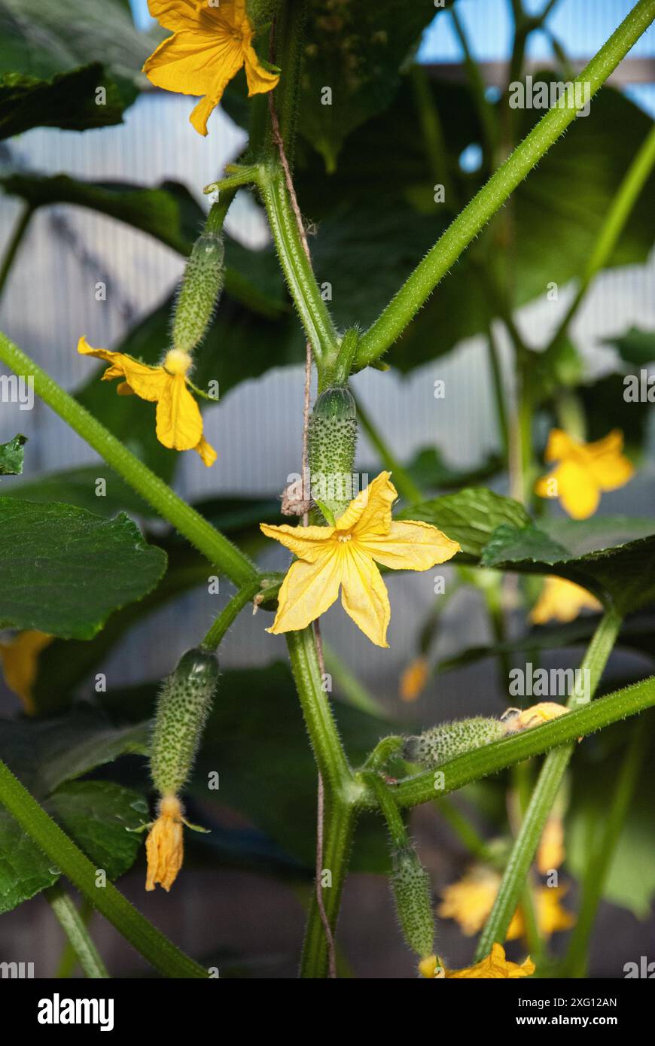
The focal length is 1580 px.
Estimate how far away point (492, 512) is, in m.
0.496
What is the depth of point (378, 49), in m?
0.551
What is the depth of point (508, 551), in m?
0.466
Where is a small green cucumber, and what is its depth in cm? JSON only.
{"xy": [181, 719], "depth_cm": 43.6}
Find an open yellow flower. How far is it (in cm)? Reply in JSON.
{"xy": [353, 562], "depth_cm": 39.7}
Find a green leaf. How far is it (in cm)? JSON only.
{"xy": [470, 517], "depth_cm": 49.3}
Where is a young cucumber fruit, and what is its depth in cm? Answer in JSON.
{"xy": [333, 448], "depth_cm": 40.8}
